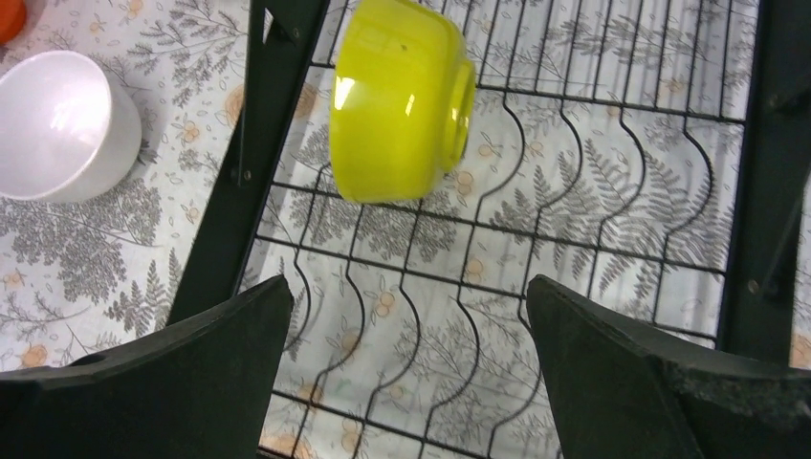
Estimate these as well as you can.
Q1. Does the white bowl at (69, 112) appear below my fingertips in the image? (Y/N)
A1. N

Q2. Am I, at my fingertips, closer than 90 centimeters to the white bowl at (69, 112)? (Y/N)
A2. Y

